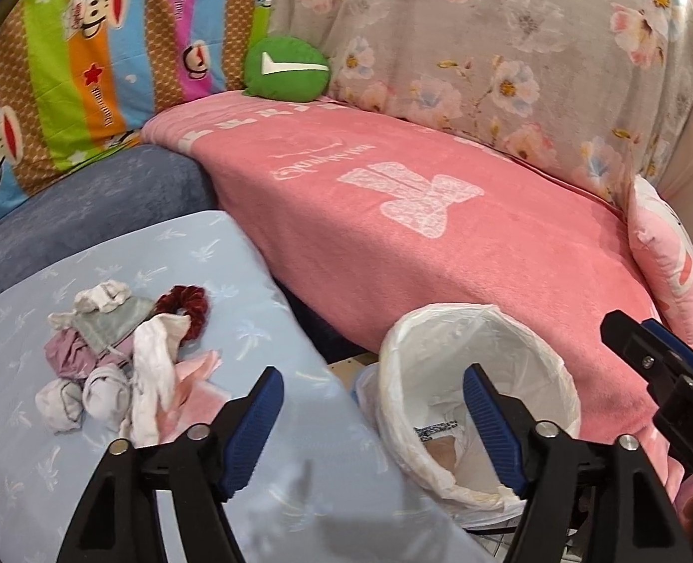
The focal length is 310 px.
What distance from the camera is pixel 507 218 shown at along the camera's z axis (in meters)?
0.507

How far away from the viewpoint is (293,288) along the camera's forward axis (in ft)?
1.977

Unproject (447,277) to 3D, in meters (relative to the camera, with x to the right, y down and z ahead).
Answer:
(0.133, -0.006, 0.391)

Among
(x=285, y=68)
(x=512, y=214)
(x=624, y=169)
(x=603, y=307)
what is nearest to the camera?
(x=603, y=307)

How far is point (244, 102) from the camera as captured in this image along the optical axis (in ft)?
3.012

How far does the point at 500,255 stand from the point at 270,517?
443 millimetres

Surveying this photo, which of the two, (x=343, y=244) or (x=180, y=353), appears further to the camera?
(x=343, y=244)

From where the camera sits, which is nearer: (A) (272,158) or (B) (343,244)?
(B) (343,244)

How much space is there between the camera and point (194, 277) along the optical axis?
37.1 centimetres

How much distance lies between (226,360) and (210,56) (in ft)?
3.516

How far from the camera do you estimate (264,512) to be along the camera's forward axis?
0.189 m

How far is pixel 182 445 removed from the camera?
0.220 ft

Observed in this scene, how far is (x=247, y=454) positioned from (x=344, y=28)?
4.120ft

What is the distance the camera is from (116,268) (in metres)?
0.360

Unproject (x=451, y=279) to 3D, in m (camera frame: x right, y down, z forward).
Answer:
(0.138, -0.003, 0.388)

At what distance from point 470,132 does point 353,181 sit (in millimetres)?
605

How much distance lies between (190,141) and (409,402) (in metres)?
0.778

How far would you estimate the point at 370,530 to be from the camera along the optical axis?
18.6cm

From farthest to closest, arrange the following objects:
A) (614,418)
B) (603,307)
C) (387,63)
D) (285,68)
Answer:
1. (285,68)
2. (387,63)
3. (603,307)
4. (614,418)

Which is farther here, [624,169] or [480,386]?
[624,169]

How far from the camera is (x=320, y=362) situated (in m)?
0.307

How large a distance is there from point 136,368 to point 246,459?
0.226m

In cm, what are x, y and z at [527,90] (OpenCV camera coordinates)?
(50.4, -56.0, 64.4)
